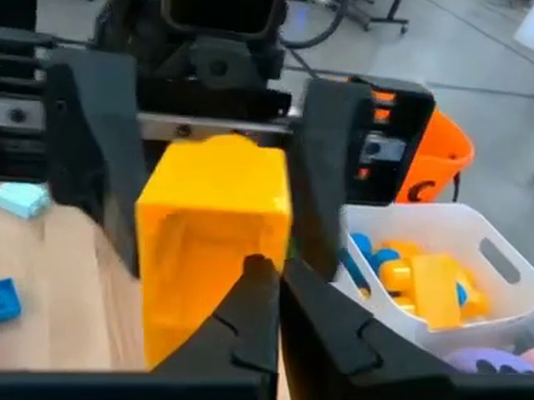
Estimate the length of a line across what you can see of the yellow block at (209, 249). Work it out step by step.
Actual size ≈ 3.4 cm
Endpoints: (140, 254), (287, 245)
Size in the image = sqrt((287 - 140)^2 + (254 - 245)^2) = 147 px
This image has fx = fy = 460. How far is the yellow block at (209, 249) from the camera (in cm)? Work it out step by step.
Distance from the camera = focal length * actual size / size in the image = 460 * 3.4 / 147 = 10.6 cm
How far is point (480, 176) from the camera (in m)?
2.790
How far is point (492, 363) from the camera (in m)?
0.339
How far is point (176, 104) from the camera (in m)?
0.181
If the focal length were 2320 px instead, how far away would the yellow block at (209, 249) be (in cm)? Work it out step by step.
Distance from the camera = focal length * actual size / size in the image = 2320 * 3.4 / 147 = 53.7 cm
